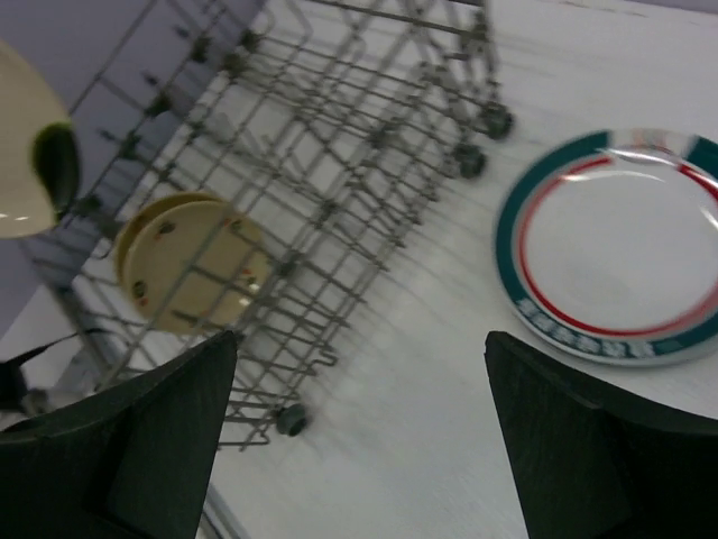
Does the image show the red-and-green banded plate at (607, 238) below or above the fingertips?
Above
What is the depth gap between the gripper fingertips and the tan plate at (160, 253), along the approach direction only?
About 22 cm
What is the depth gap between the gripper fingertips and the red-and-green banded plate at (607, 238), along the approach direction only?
About 18 cm
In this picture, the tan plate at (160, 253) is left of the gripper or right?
Left
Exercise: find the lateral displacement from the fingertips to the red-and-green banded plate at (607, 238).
Right by 21 cm
